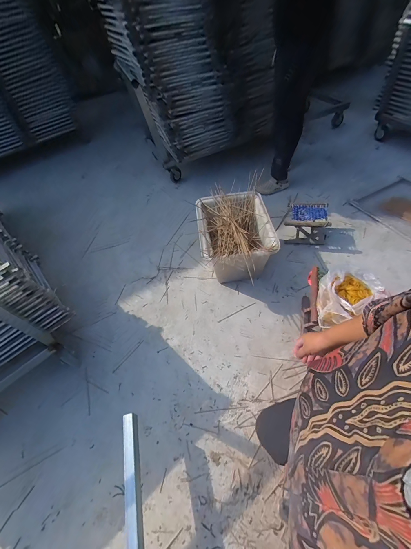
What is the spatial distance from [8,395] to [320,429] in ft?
5.284

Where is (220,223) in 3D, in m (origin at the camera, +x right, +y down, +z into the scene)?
(0.093, -0.310, 1.531)

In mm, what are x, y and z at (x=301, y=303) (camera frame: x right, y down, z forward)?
(562, 170, 1433)

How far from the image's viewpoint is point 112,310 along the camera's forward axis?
1.562 metres

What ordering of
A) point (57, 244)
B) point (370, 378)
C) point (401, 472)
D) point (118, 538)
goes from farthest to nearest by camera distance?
point (57, 244) > point (118, 538) > point (370, 378) > point (401, 472)

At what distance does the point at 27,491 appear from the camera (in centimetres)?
102.7

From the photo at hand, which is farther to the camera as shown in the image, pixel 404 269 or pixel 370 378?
pixel 404 269

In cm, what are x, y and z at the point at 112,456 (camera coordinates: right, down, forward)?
(-40.5, 79.6, 107.4)

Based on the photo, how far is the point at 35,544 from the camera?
0.933 meters

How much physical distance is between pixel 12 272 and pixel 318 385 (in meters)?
1.116

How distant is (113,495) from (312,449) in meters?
1.159

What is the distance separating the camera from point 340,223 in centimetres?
178.0

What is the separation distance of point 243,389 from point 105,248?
4.698 feet

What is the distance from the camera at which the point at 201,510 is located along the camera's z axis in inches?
36.93

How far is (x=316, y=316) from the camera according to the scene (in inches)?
42.77

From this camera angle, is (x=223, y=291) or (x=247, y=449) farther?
(x=223, y=291)

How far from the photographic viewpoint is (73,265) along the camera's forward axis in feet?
6.068

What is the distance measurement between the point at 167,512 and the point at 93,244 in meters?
1.724

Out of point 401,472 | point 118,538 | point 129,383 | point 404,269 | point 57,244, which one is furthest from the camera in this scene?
point 57,244

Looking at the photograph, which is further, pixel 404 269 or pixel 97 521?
pixel 404 269

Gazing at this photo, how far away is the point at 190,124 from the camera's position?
1.923 m

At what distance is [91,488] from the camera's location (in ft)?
3.335

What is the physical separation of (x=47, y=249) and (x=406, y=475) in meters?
2.418
